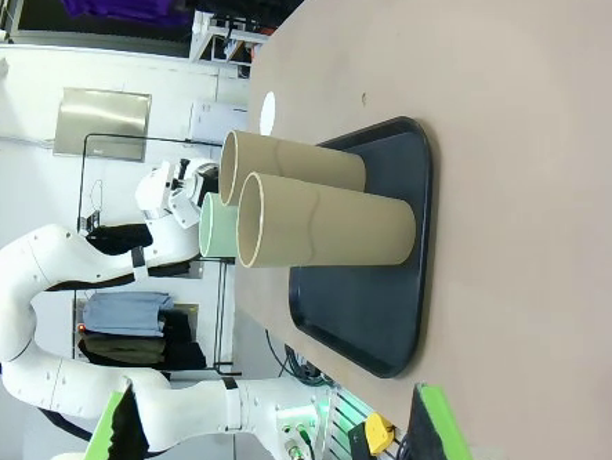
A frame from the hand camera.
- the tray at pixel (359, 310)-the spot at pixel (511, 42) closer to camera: The spot at pixel (511, 42).
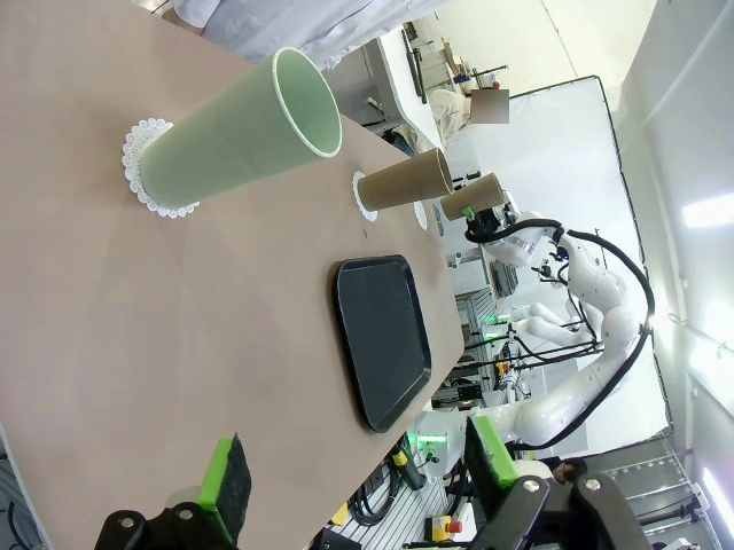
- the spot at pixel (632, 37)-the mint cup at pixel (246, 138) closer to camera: The mint cup at pixel (246, 138).
